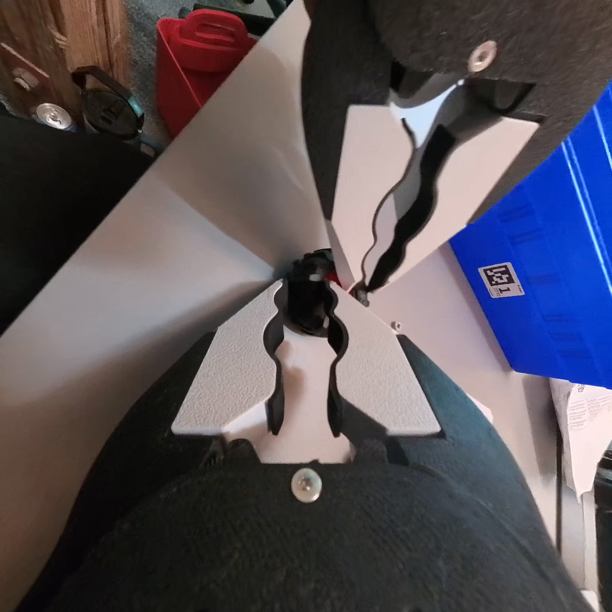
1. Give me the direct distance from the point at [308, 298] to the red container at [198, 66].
About 96.3cm
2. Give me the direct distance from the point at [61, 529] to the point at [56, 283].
About 9.7cm
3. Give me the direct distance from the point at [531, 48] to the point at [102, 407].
About 18.8cm
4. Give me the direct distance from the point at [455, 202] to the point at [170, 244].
About 13.5cm
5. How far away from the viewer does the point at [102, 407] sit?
About 11.0cm
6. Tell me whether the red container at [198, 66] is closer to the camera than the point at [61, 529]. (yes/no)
No
